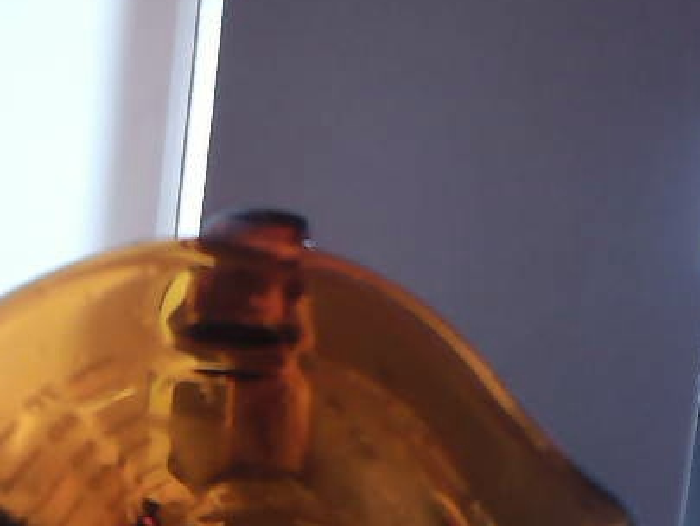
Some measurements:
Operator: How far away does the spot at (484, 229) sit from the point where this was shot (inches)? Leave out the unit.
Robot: 18.9
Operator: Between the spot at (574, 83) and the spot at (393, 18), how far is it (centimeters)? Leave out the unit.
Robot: 11.7
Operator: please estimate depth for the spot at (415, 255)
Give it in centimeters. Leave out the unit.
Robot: 48.9
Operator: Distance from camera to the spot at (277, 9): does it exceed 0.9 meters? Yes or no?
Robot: no
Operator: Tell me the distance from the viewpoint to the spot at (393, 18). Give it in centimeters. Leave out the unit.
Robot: 48.5
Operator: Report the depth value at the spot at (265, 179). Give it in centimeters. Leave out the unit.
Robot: 50.9
